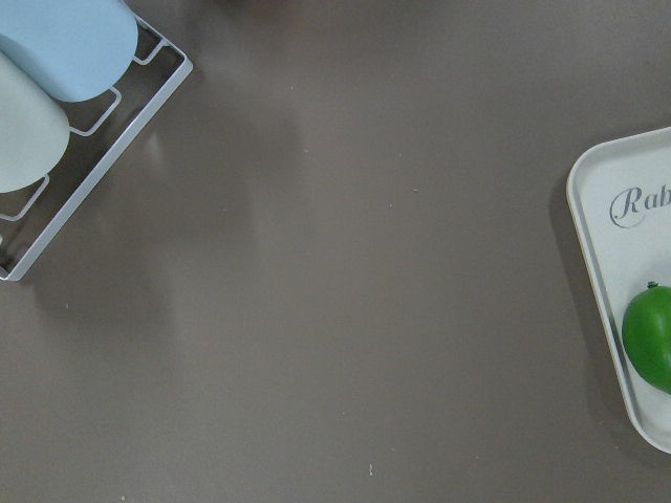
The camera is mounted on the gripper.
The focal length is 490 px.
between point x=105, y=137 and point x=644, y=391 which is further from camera Point x=105, y=137 lies farther out.
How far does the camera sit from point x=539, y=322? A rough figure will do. Looks like 35cm.
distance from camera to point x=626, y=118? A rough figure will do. 36cm from the camera.
